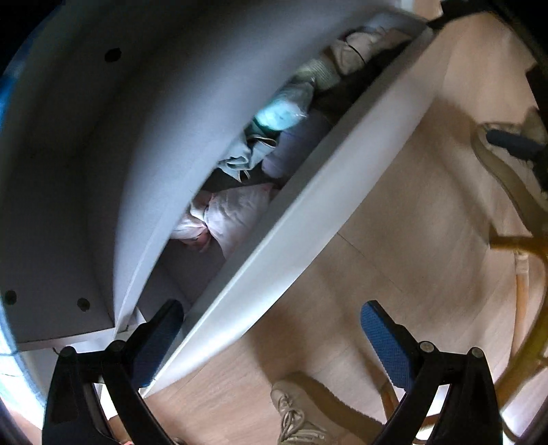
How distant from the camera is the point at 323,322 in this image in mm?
363

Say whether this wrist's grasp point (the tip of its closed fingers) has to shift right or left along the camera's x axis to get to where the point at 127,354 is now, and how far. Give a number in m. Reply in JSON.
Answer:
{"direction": "left", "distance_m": 0.054}

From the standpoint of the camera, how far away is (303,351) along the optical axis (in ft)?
1.220

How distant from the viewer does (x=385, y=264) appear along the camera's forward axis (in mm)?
329

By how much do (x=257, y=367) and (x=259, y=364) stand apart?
10 millimetres

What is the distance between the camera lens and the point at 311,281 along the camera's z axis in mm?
376

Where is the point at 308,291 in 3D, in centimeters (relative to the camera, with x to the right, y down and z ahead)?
(6.5, 10.2, 37.7)

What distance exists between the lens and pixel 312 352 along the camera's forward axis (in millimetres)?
366

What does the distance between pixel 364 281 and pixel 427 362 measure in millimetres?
313

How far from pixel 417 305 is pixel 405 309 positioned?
0.081 ft

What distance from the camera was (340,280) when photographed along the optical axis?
35.7cm

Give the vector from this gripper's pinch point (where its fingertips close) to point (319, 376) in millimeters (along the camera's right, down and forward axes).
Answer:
(94, 251, 225)

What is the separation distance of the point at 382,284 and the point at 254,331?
27.0 centimetres

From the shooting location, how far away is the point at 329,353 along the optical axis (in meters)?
0.353

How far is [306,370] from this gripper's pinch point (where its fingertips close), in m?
0.343

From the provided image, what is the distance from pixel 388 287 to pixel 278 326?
0.222 metres

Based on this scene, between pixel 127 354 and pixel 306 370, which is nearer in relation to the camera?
pixel 127 354

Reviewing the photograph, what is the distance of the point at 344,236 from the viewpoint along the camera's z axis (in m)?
0.358

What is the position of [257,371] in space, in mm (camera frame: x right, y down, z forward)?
(-34, 301, 403)

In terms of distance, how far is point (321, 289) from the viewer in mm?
369

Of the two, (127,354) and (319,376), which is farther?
(319,376)

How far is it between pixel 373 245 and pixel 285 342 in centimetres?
25.3

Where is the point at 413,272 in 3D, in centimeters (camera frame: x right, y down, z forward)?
(24.8, 6.3, 30.8)
